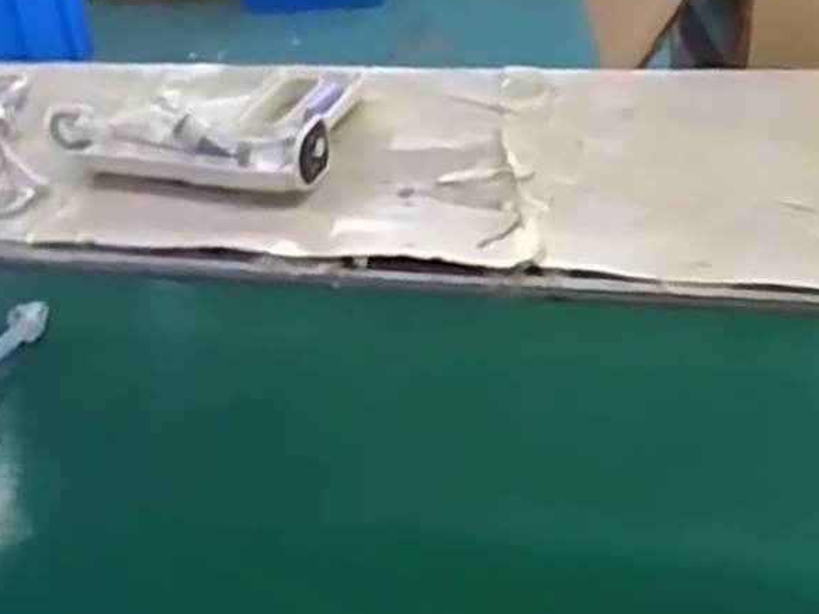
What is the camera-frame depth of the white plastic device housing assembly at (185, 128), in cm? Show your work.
Edge pixels: (50, 113), (349, 113)
True span across the line of sight ≈ 25.6 cm
Span in pixels = 349 - 50 = 299 px
Focal length ≈ 1090 px
Distance from the camera = focal length × true span / span in pixels = 1090 × 25.6 / 299 = 93.3 cm
